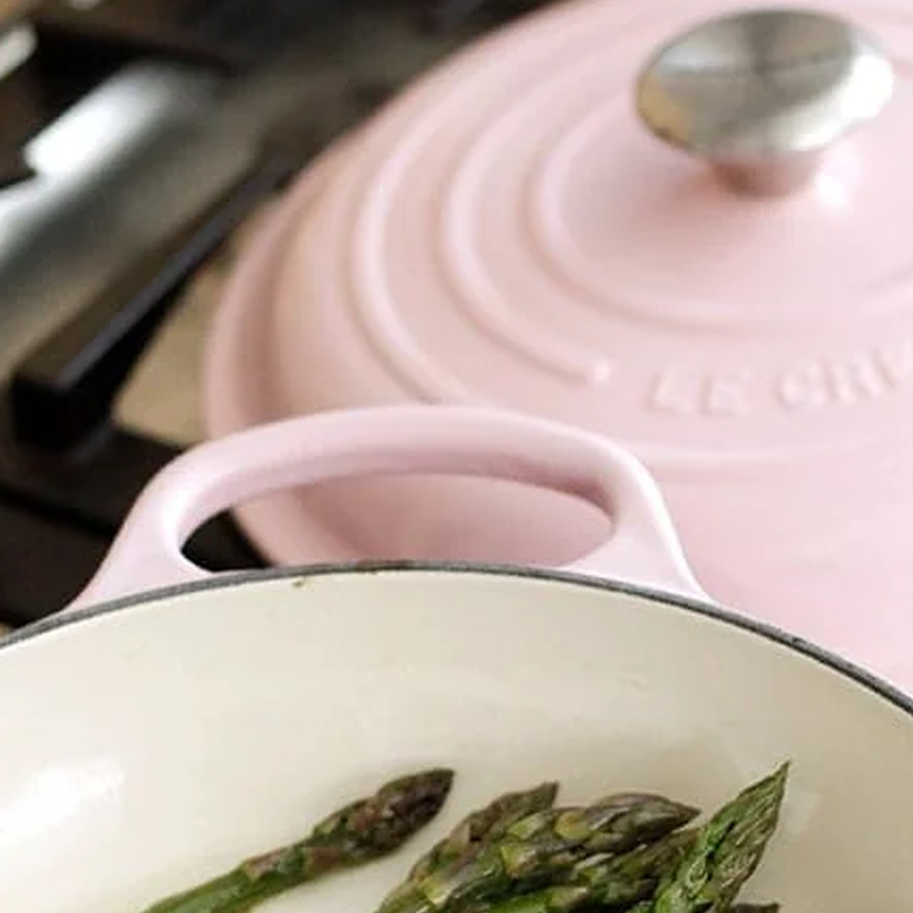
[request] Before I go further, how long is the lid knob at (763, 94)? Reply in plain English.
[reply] Approximately 5.0 cm.
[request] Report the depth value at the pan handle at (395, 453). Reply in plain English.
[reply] 57.1 cm or so.
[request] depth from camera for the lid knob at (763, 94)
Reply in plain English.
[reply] The depth is 61.1 cm.
